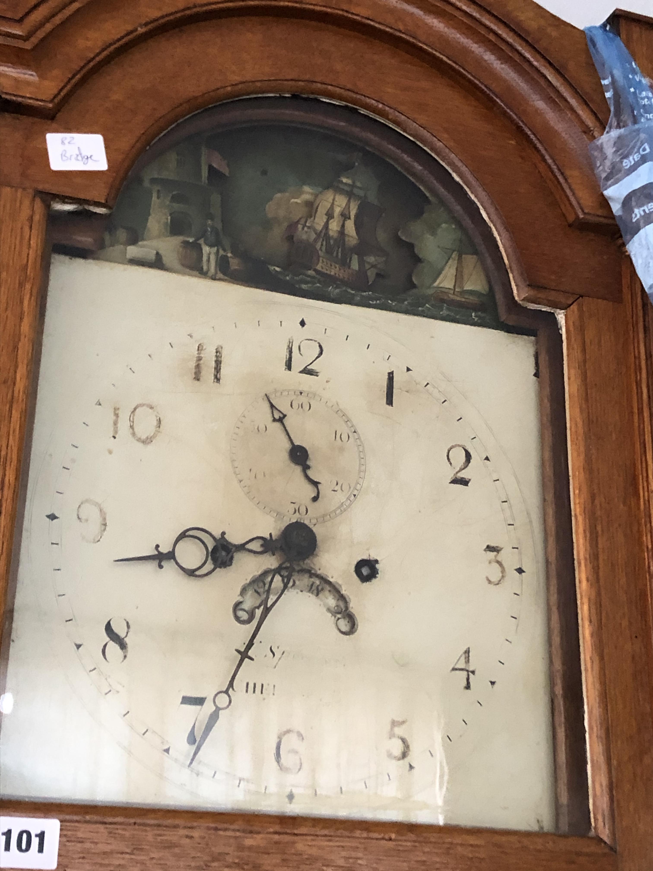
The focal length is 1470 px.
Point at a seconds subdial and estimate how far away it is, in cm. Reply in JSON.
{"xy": [285, 470], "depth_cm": 84.6}
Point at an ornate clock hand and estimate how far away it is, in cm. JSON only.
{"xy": [294, 553], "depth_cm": 83.2}
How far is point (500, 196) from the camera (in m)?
0.900
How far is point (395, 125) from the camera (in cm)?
90.5
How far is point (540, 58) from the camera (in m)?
0.906
